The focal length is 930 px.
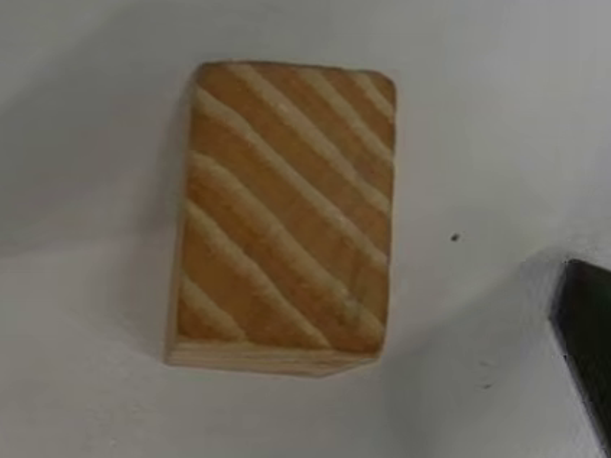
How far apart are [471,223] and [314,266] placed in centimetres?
3.2

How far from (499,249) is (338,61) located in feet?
0.122

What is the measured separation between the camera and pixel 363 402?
15.0 cm

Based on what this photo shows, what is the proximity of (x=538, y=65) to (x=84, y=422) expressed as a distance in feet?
0.278

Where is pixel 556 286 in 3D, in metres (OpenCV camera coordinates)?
(0.036, 0.009, 0.142)

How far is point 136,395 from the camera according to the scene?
144mm

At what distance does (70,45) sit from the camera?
115 mm

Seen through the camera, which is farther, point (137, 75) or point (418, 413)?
point (418, 413)

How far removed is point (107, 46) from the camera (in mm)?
116

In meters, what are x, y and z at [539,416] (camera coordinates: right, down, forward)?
(0.037, 0.031, 0.154)

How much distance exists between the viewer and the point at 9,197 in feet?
0.408

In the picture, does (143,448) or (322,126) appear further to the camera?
(143,448)

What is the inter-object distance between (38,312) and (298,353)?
1.74 inches

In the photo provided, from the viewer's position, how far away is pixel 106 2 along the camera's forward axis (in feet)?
0.371

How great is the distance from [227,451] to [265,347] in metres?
0.048

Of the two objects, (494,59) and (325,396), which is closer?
(494,59)

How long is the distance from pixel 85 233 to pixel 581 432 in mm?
87

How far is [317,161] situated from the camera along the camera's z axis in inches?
4.52

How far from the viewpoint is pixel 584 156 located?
0.430 feet

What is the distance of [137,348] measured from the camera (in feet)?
0.458

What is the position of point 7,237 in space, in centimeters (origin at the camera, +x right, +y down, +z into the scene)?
(-4.2, 0.1, 12.7)
